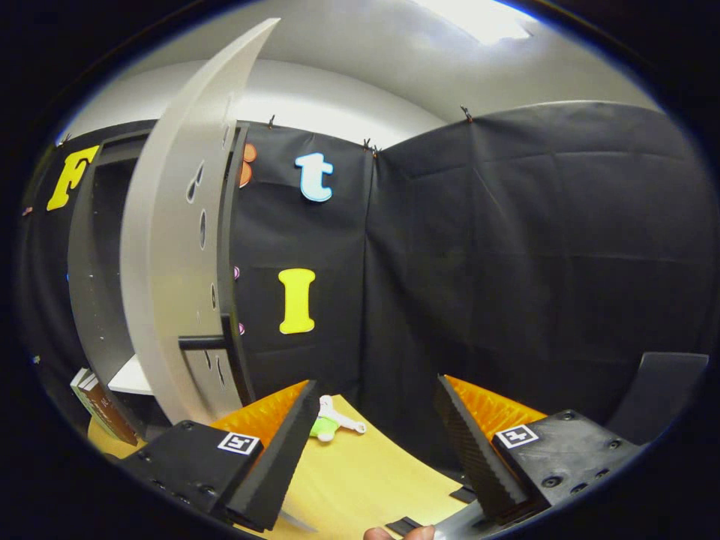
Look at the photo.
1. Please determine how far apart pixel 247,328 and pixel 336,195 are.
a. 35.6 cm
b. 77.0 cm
b. 77.0 cm
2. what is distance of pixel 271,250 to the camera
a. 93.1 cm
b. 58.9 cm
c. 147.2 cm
a. 93.1 cm
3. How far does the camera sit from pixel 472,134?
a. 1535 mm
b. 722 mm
b. 722 mm
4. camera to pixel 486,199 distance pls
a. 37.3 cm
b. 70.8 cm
b. 70.8 cm
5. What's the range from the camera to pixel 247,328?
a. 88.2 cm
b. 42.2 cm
a. 88.2 cm
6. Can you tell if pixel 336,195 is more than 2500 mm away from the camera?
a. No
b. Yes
a. No
